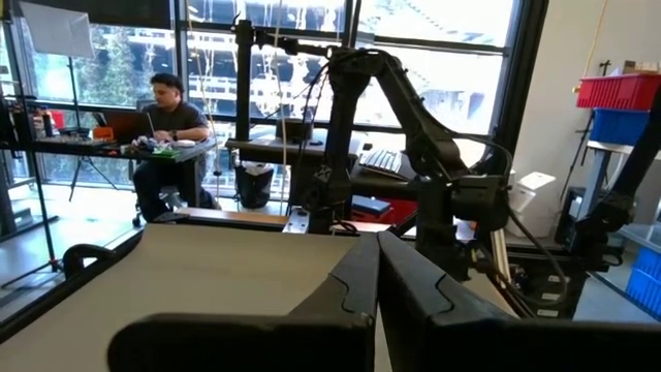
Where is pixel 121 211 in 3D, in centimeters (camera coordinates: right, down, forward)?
(-186.8, 19.5, 292.4)

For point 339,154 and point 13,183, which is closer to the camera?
point 339,154

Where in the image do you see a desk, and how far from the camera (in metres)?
(184, 154), 1.982 metres

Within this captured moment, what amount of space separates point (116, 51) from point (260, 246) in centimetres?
325.0

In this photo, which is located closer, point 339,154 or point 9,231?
point 339,154

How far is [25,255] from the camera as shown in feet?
6.848

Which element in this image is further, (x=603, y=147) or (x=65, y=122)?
(x=65, y=122)

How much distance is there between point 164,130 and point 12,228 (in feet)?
4.189

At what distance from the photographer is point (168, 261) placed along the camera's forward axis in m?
0.623

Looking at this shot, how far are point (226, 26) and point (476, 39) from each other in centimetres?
231.1

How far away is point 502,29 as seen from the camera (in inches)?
121.25

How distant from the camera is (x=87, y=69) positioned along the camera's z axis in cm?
304.2

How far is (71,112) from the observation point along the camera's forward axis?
3022 millimetres

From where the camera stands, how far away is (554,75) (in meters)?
2.938

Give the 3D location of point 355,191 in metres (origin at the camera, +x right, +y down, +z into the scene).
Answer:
(0.074, 0.008, 1.104)

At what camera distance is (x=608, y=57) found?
286.1 cm

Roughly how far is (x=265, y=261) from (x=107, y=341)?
0.286 meters

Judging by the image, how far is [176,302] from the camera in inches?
20.17
